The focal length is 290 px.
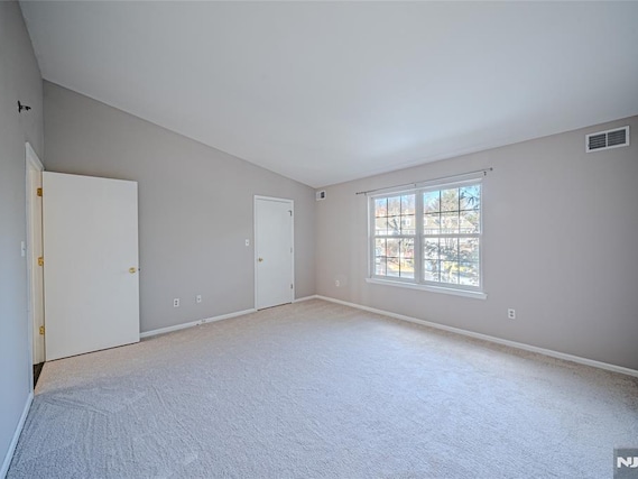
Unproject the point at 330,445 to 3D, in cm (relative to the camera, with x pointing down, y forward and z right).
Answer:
(128, 182, 7)

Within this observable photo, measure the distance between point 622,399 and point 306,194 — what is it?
16.4 feet

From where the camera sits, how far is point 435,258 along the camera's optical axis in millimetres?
4121

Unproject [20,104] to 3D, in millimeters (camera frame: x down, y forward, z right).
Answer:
(-1034, 2307, -2283)

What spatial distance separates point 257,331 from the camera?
4.04 m

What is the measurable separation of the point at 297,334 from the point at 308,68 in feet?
9.98

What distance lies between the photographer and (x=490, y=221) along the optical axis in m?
3.49

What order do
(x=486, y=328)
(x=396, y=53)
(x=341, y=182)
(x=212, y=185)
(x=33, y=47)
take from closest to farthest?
(x=396, y=53) < (x=33, y=47) < (x=486, y=328) < (x=212, y=185) < (x=341, y=182)

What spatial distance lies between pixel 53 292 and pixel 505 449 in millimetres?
4290

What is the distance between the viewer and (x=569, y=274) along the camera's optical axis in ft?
9.57

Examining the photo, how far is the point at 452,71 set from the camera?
228cm

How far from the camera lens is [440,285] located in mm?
4054

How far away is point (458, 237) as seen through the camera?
385 centimetres

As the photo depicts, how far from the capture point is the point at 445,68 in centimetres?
227

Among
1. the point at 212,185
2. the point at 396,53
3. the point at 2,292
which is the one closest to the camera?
the point at 2,292

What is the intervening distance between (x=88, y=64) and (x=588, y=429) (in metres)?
5.13

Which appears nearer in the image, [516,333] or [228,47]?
[228,47]

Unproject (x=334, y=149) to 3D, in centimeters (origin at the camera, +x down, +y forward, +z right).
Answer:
(-126, 411, 23)

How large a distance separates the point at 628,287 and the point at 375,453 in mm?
2754

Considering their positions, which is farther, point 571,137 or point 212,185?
point 212,185

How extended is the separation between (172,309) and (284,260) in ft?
6.75

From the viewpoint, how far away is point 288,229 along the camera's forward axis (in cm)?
562

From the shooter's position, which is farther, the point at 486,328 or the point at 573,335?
the point at 486,328
